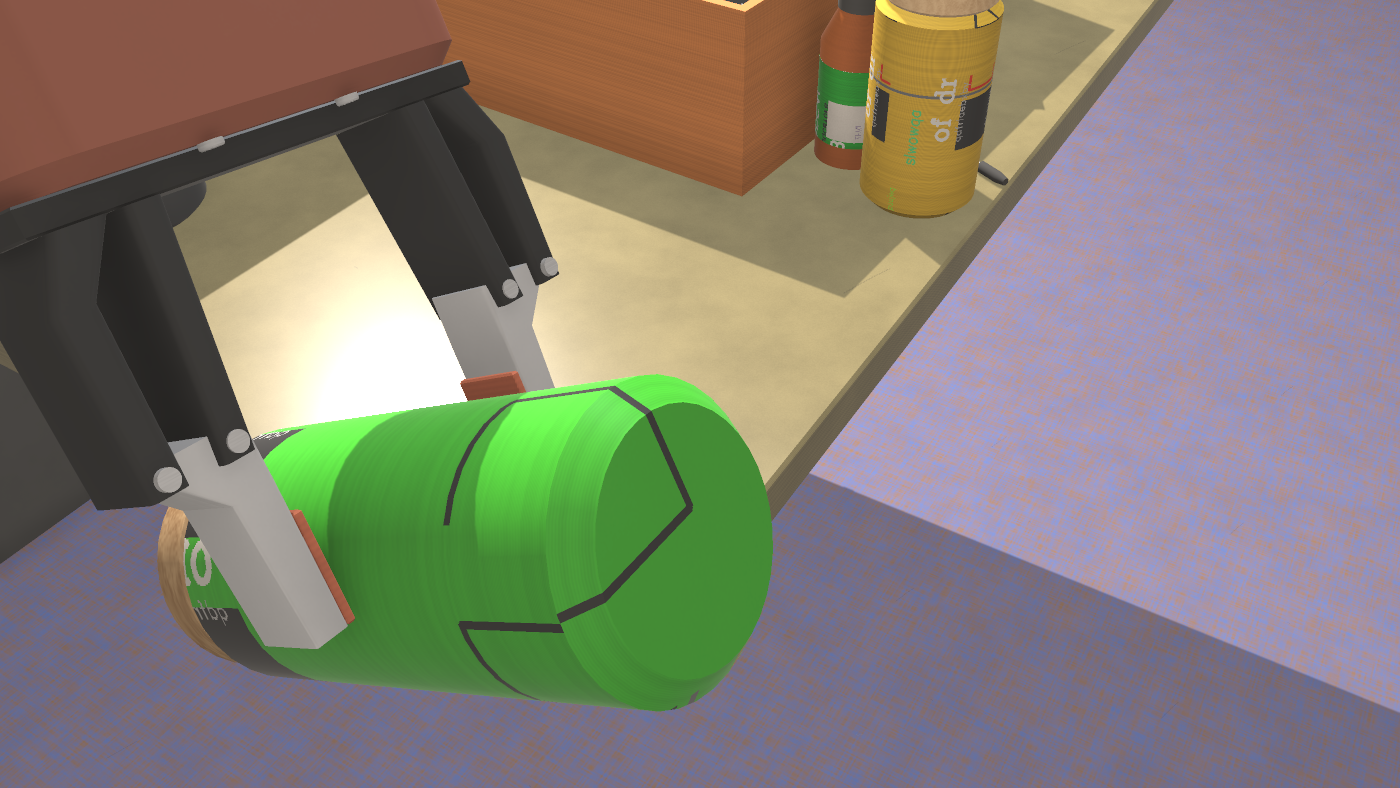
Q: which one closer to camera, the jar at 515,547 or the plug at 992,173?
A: The jar
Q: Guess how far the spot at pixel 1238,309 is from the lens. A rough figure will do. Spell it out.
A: One hundred eighty-seven centimetres
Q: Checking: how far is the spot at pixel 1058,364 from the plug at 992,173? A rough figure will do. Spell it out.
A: One hundred seven centimetres
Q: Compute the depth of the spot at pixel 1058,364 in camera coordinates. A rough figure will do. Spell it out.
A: One hundred seventy-seven centimetres
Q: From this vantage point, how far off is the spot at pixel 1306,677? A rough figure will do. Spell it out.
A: One hundred thirty-four centimetres
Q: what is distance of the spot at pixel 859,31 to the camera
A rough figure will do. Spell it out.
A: Seventy-two centimetres
